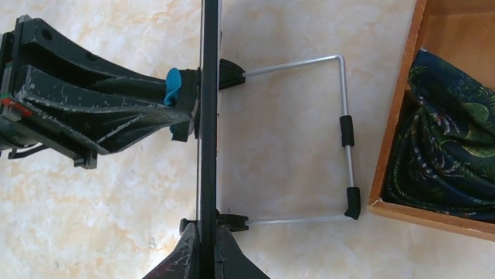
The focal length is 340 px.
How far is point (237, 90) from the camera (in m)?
0.36
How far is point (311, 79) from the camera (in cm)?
31.9
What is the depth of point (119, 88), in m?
0.26
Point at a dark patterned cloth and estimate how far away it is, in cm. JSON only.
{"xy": [467, 171], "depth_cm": 19.1}
